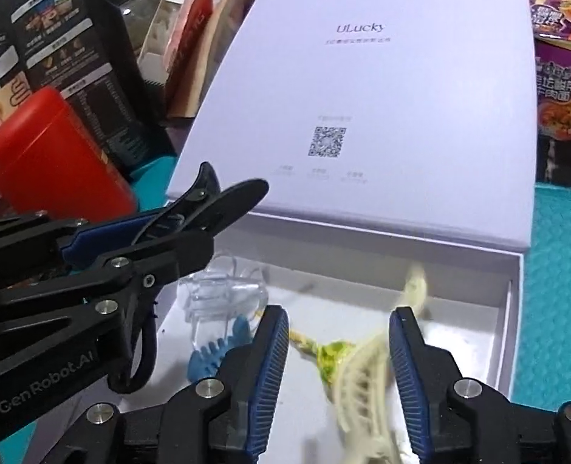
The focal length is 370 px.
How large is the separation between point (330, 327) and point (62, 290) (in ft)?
0.497

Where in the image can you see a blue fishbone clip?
[219,350]

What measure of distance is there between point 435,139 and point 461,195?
3.3cm

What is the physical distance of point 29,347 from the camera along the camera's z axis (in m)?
0.075

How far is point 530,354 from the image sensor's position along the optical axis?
0.524ft

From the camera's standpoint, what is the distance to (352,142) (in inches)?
7.63

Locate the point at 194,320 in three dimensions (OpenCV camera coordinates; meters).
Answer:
(-0.063, 0.060, 0.245)

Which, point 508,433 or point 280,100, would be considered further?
point 280,100

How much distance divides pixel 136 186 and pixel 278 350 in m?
0.330

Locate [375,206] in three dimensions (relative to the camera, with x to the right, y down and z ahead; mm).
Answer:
(44, -12, 178)

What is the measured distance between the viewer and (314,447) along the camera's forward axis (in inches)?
6.80

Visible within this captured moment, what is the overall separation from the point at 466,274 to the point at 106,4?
0.349m

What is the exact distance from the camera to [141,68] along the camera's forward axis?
1.046 ft

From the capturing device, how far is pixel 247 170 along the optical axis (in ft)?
0.726

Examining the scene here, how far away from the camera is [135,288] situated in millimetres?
120

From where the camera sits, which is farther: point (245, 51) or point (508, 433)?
point (245, 51)

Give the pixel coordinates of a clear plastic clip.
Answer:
(225, 293)

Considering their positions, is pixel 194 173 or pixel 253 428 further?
pixel 194 173

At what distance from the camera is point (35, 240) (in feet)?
0.439
